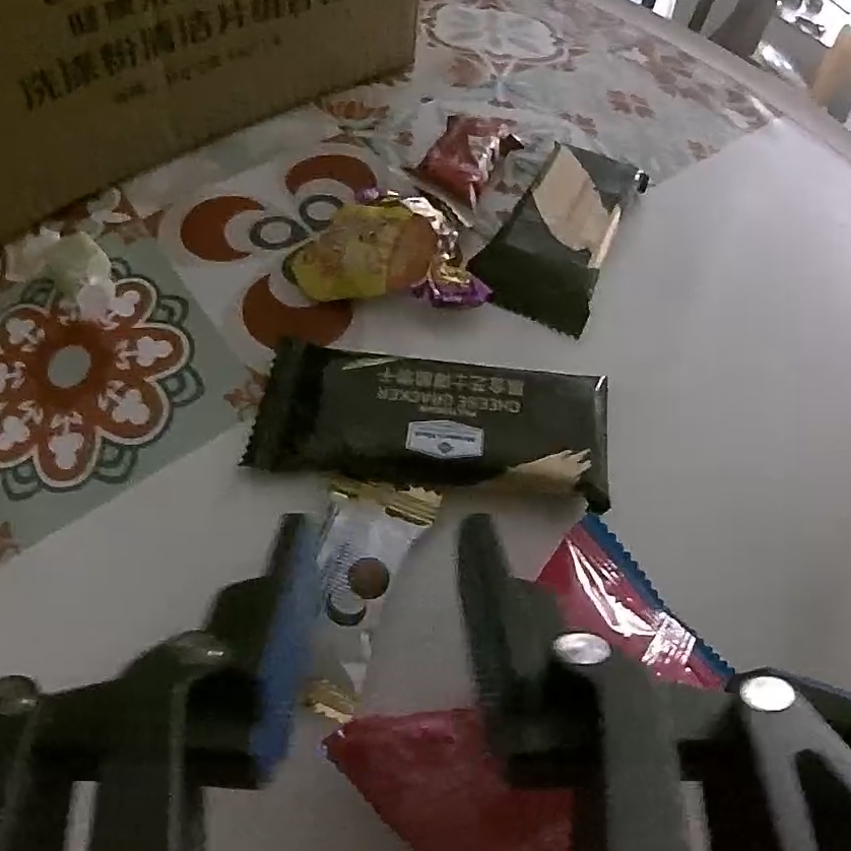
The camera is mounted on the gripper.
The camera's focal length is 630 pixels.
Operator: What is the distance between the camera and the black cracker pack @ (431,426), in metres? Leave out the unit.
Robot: 0.152
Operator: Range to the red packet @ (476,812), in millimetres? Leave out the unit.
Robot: 96
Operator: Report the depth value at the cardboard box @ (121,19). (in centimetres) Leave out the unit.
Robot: 17.1
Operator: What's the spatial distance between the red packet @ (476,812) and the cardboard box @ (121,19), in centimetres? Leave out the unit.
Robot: 23.9
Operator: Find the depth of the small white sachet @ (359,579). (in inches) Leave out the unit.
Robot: 5.4
